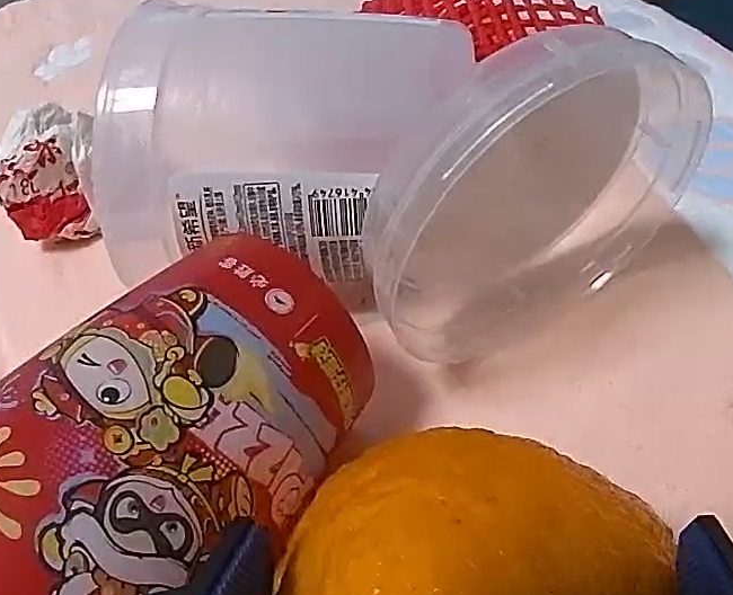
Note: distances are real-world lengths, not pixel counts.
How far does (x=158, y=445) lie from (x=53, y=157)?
5.91 inches

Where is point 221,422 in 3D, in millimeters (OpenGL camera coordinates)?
(-27, -22, -124)

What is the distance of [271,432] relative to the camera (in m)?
0.130

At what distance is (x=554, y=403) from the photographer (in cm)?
17.6

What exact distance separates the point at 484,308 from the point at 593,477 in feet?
0.276

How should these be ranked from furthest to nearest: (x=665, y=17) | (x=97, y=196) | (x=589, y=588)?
1. (x=665, y=17)
2. (x=97, y=196)
3. (x=589, y=588)

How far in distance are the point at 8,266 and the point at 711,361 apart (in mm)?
251

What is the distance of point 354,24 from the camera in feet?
0.564

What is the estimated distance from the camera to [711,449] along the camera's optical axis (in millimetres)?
159

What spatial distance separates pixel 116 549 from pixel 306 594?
1.27 inches

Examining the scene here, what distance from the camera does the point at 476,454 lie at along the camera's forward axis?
4.69 inches

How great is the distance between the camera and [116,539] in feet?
0.344

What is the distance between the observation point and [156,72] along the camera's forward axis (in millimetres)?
161

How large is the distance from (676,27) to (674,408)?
8.81 inches

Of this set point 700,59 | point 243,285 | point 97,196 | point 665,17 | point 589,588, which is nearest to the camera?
point 589,588

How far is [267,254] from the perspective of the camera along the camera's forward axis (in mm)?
148

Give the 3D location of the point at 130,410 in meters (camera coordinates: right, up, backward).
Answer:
(-0.042, -0.019, -0.116)

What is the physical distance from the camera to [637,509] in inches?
4.67

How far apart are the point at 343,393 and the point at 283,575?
4.4cm

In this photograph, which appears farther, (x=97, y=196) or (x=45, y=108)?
(x=45, y=108)

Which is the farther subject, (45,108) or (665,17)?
(665,17)

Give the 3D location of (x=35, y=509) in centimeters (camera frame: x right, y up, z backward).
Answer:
(-5.5, -3.3, -10.0)

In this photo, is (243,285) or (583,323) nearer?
(243,285)
